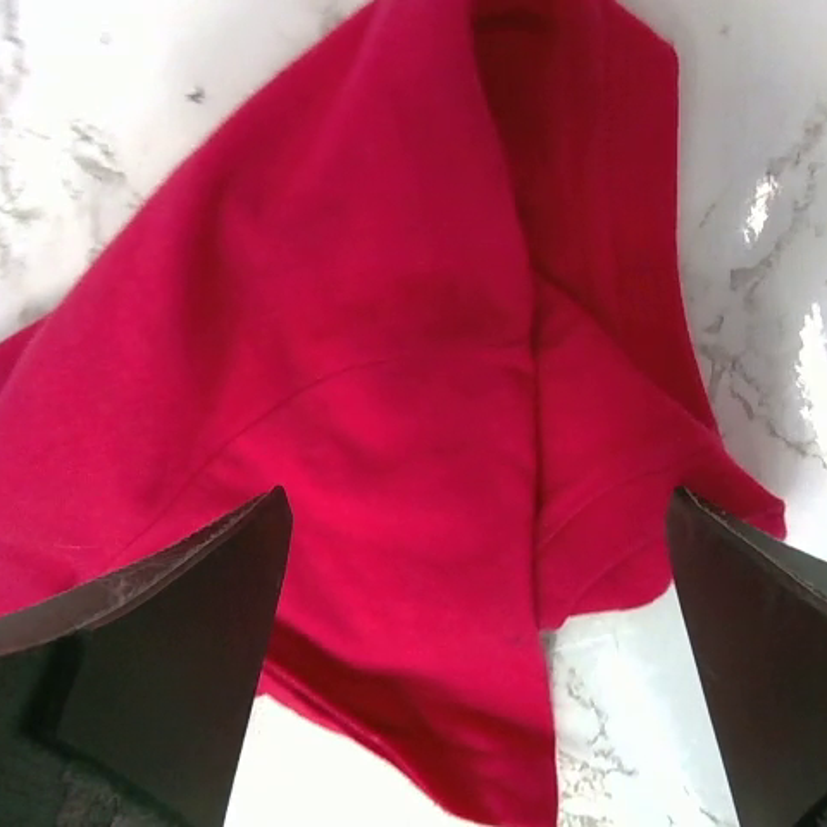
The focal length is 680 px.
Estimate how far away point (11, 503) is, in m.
0.198
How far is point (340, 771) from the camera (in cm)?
26.0
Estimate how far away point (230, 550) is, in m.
0.115
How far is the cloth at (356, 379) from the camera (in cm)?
16.8
